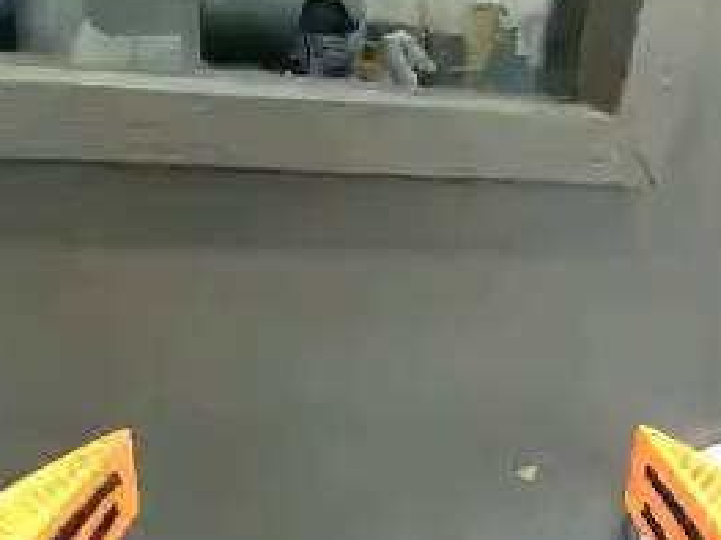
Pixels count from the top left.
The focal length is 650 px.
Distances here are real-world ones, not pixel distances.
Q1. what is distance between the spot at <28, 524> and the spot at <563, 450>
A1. Straight line: 18.7 cm.

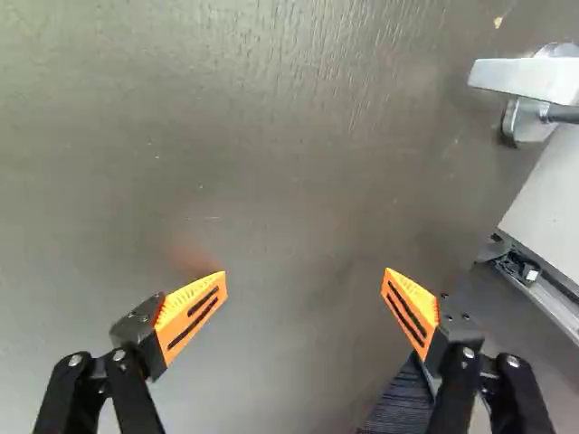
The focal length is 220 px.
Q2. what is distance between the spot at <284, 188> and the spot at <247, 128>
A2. Straight line: 4.4 cm.

